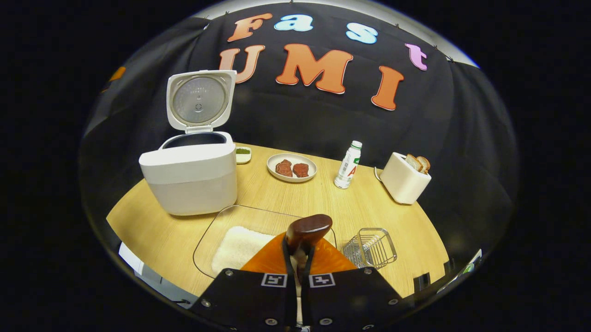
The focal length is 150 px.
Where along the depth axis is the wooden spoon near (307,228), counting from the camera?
9.7 centimeters
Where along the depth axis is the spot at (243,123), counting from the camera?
82.9 centimeters
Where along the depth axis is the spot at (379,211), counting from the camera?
42.2 centimeters
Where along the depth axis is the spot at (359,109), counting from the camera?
69.3 centimeters
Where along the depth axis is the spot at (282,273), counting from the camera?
7.1 centimeters
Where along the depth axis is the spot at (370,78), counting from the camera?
58.4 centimeters
